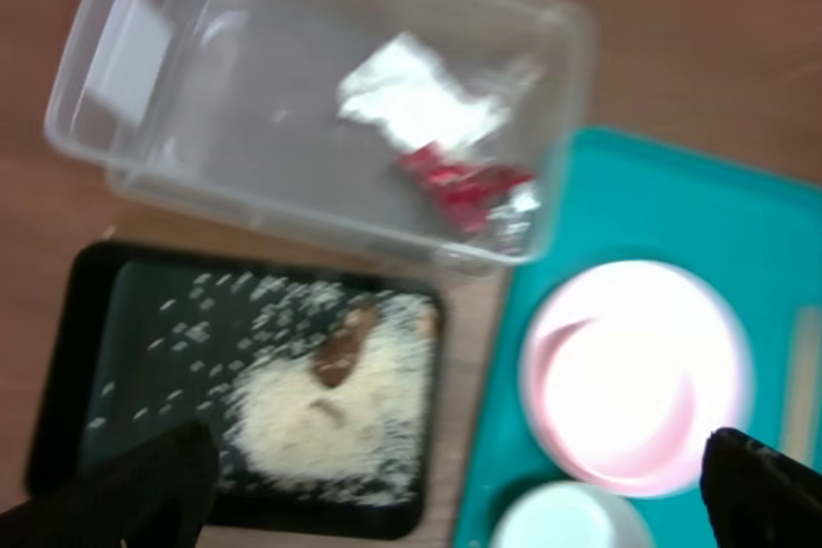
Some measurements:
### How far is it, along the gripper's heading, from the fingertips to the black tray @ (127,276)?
276mm

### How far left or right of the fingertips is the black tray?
259mm left

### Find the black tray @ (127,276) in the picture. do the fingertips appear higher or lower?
lower

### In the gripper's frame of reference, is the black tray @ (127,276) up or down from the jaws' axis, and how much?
106mm down

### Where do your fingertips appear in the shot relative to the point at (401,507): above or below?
above

